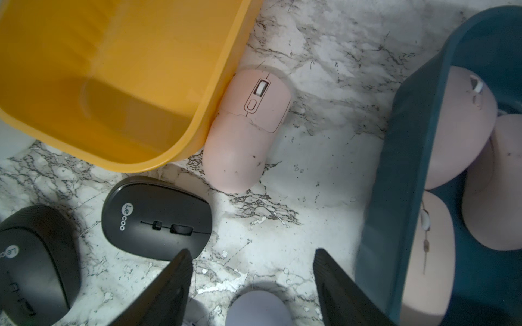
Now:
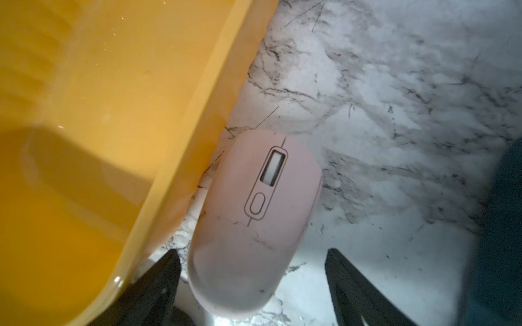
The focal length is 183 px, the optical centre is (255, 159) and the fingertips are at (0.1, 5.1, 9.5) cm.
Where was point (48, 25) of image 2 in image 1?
[101, 3]
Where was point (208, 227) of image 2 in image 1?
[221, 120]
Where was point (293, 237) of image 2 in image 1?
[273, 126]
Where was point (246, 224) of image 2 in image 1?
[245, 115]
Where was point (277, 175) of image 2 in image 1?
[263, 92]
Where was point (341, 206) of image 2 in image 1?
[304, 125]
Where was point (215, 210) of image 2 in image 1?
[225, 110]
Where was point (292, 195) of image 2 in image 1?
[272, 103]
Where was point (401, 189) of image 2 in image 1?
[342, 114]
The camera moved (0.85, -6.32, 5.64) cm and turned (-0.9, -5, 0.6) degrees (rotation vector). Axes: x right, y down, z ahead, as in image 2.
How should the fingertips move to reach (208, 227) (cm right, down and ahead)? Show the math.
Same point in image 1: (221, 120)
Lens distortion: small
Corrected for the turn = (221, 120) rotated by (0.9, 5, -0.6) degrees = (237, 118)
Shift in y = 118 − 227 = -109 px
Pixels from centre = 118 − 159 = -41 px
Depth = (focal length × move down − pixels from centre × move ahead) ÷ shift = (183 × (-6.32) − (-41) × 5.64) ÷ (-109) = (-1156.56 − (-231.24)) ÷ (-109) = -925.32 ÷ (-109) = 8.5 cm
Right of the camera ≈ -2.1 cm
Down from the camera ≈ 3.0 cm
Offset = (right, down, depth) − fingertips = (-2.1, 3.0, 8.5) − (0.1, 5.1, 9.5) = (-2.2, -2.1, -1.0) cm
If I closed now, would that point be between the fingertips? no
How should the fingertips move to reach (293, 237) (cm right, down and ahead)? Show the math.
Same point in image 1: (273, 126)
Lens distortion: small
Corrected for the turn = (273, 126) rotated by (0.9, 5, -0.6) degrees = (289, 122)
Shift in y = 122 − 237 = -115 px
Pixels from centre = 122 − 159 = -37 px
Depth = (focal length × move down − pixels from centre × move ahead) ÷ shift = (183 × (-6.32) − (-37) × 5.64) ÷ (-115) = (-1156.56 − (-208.68)) ÷ (-115) = -947.88 ÷ (-115) = 8.2 cm
Right of the camera ≈ 1.7 cm
Down from the camera ≈ 3.3 cm
Offset = (right, down, depth) − fingertips = (1.7, 3.3, 8.2) − (0.1, 5.1, 9.5) = (1.6, -1.8, -1.3) cm
If I closed now, would that point be between the fingertips? no
